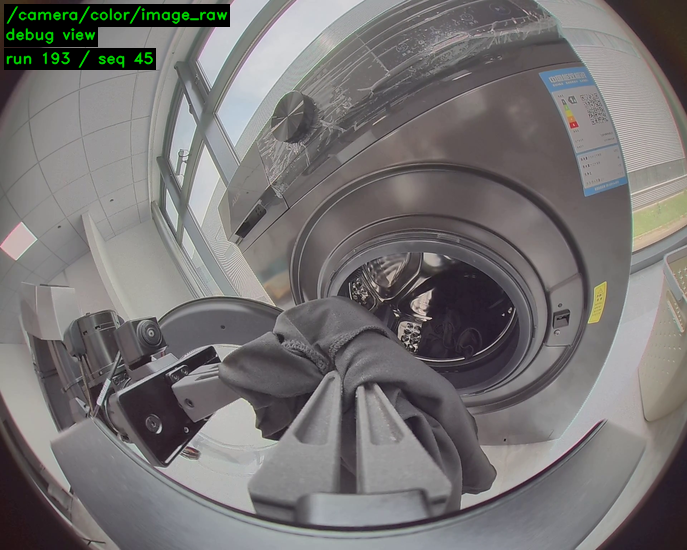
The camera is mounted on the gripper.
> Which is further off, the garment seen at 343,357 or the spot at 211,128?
The spot at 211,128.
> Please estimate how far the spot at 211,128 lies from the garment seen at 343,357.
Roughly 180.9 cm.
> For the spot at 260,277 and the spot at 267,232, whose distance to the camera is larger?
The spot at 260,277.
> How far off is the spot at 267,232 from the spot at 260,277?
Roughly 13.1 cm.
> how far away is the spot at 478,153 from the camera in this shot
Roughly 11.6 cm.
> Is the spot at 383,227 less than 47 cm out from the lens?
Yes.
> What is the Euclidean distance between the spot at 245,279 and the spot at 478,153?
Roughly 220.1 cm.
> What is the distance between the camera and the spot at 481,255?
Roughly 16.0 cm.
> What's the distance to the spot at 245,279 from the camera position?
Roughly 194.7 cm.
